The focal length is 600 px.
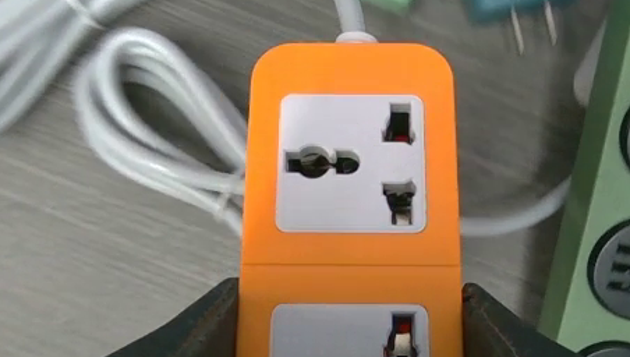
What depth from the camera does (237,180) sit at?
216mm

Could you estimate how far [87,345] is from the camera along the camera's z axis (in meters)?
0.264

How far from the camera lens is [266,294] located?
5.11 inches

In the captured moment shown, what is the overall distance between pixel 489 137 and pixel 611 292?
79mm

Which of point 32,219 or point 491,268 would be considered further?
point 32,219

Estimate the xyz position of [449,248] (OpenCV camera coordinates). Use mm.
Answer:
(29, 15, 129)

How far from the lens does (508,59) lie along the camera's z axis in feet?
0.788

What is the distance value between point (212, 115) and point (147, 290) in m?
0.086

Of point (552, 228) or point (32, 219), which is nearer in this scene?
point (552, 228)

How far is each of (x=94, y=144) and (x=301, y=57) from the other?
12.7 centimetres

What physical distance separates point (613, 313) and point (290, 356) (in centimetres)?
12.4

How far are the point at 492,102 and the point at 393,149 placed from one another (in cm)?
12.1

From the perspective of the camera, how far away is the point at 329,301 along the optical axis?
0.128m

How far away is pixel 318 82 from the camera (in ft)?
0.463

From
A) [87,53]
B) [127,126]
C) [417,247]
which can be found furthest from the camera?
[87,53]

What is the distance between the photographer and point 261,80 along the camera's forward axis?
143 millimetres

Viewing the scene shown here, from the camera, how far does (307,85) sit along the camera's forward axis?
0.141 meters

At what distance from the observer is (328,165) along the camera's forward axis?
0.457ft

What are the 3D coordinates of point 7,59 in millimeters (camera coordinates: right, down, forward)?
(-112, -43, 232)

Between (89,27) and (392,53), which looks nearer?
(392,53)

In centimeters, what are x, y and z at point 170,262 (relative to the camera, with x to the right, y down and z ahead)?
(-6.1, 3.6, 25.9)

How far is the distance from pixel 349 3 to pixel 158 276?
0.140m

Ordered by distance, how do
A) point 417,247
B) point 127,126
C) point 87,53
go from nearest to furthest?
point 417,247 → point 127,126 → point 87,53
